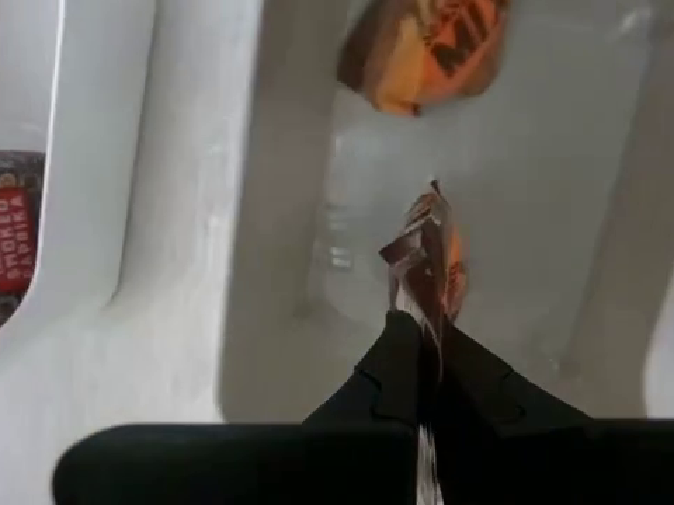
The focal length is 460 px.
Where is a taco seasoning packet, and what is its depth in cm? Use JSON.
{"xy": [420, 55], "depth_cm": 13.5}
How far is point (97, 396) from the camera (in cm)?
23.8
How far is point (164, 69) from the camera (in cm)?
20.4
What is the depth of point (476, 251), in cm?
20.3
